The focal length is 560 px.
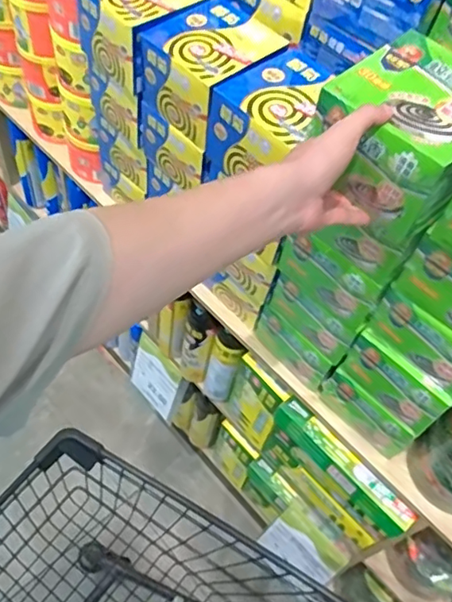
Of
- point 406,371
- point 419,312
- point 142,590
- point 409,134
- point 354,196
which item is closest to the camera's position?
point 409,134

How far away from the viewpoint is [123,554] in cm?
101.0

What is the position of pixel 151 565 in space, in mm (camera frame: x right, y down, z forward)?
(-136, 475, 1014)

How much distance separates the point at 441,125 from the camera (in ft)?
1.64

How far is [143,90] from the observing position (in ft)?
2.56

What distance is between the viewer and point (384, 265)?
0.62 meters

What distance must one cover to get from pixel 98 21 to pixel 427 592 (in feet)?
3.62

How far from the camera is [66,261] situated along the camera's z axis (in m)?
0.33

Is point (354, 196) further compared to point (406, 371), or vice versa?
point (406, 371)

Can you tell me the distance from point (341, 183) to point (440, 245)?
111mm

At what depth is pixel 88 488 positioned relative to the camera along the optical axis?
995 mm

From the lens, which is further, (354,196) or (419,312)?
(419,312)

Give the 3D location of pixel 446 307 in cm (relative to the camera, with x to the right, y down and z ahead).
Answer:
(23.0, 0.7, 61.9)

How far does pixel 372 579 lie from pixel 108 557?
0.56m

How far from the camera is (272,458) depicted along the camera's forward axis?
3.814 feet

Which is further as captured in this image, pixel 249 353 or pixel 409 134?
pixel 249 353

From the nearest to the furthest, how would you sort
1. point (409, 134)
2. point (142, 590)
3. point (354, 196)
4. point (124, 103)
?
1. point (409, 134)
2. point (354, 196)
3. point (124, 103)
4. point (142, 590)

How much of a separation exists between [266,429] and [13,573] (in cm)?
51.2

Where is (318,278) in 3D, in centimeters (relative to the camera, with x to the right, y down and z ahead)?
(11.7, -2.9, 73.4)

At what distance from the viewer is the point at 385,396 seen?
0.78m

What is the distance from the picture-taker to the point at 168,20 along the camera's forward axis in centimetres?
71.6

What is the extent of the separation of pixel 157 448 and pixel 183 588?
2.274 ft

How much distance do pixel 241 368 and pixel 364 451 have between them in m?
0.27
